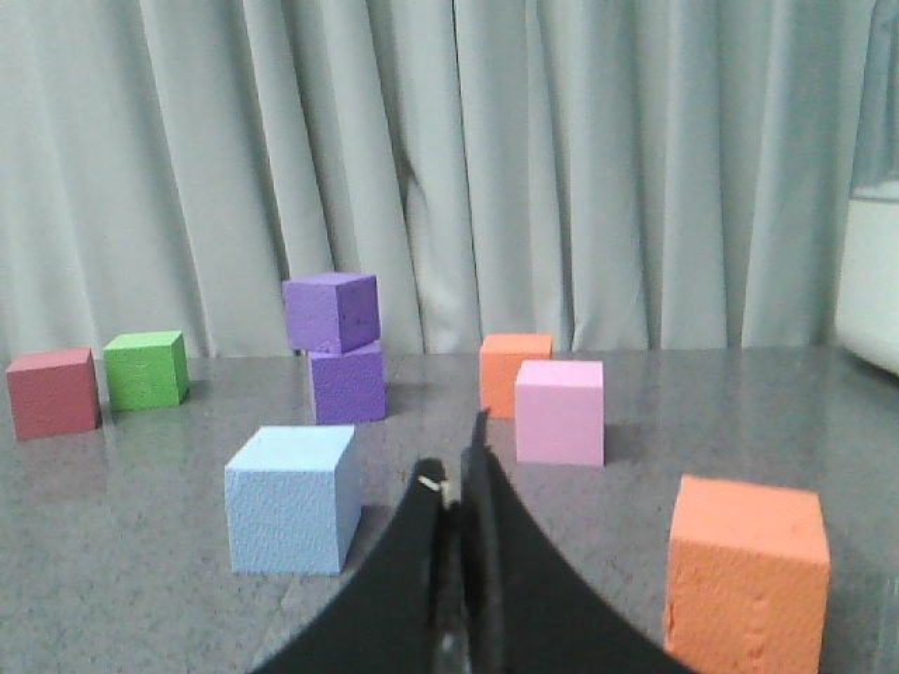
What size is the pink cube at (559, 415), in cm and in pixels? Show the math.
True size ≈ 7.6 cm
Edges: (559, 361), (559, 462)
Size in pixels = 462 - 361 = 101 px
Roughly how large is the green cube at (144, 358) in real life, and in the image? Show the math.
True size ≈ 7.0 cm
Edges: (142, 333), (150, 406)
Size in pixels = √((150 - 142)² + (406 - 333)²) = 73 px
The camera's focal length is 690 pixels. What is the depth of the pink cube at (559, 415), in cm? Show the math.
Distance = focal length × true size / size in pixels = 690 × 7.6 / 101 = 51.9 cm
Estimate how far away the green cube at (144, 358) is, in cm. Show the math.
Distance = focal length × true size / size in pixels = 690 × 7.0 / 73 = 66.2 cm
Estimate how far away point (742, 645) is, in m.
0.281
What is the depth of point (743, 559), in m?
0.274
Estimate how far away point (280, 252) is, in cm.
81.0
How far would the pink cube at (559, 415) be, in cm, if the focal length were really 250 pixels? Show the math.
Distance = focal length × true size / size in pixels = 250 × 7.6 / 101 = 18.8 cm
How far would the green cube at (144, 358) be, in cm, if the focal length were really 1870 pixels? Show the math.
Distance = focal length × true size / size in pixels = 1870 × 7.0 / 73 = 179.3 cm
